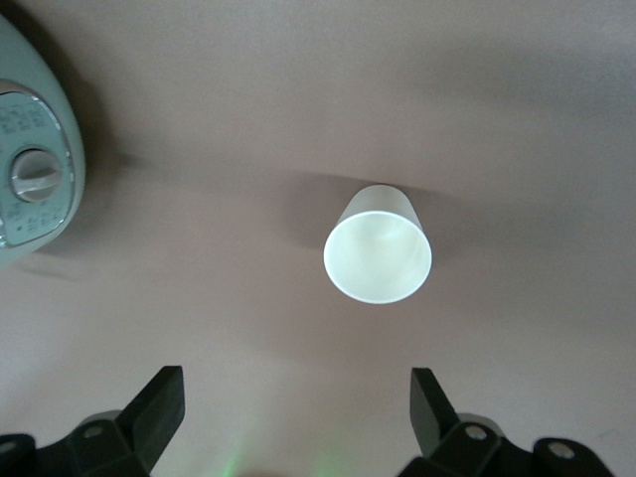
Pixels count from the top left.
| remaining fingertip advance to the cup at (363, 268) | 154 mm |
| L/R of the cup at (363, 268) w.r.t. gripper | right |
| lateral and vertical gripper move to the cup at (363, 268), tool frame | 44 mm right; 28 mm up |
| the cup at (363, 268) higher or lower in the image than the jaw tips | higher |
